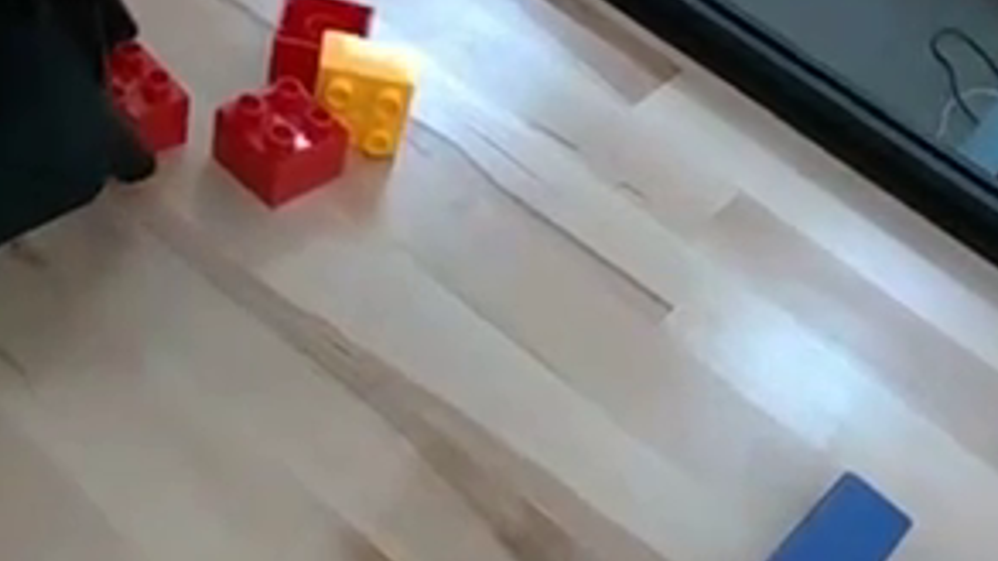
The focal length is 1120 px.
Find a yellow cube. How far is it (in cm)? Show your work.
Location: (363, 80)
Opposite edges: (317, 83), (407, 107)
Apparent span = sqrt((407 - 317)^2 + (107 - 83)^2) = 93 px
True span ≈ 3.0 cm
Depth = focal length * true span / apparent span = 1120 * 3.0 / 93 = 36.1 cm
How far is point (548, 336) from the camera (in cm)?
35.9
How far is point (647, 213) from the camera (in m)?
0.403
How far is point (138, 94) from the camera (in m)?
0.354
